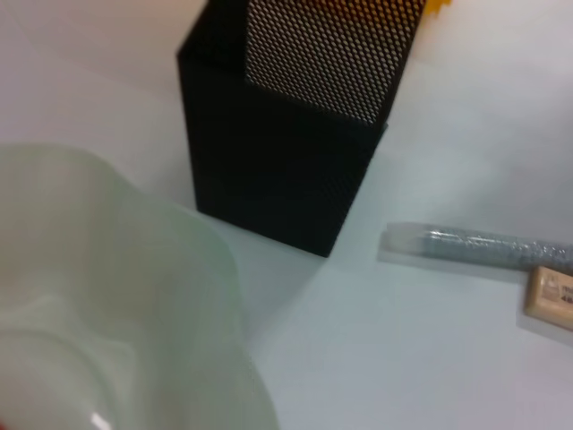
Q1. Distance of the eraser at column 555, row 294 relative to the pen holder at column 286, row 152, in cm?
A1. It comes to 15cm.

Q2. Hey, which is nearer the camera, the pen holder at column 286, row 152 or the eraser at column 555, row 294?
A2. The pen holder, by the look of it.

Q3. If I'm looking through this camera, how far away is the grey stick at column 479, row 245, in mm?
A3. Approximately 266mm.

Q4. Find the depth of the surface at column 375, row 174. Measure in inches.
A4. Estimated at 12in.

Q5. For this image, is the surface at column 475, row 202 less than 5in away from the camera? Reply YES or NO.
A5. NO

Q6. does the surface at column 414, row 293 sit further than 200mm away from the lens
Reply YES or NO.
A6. YES

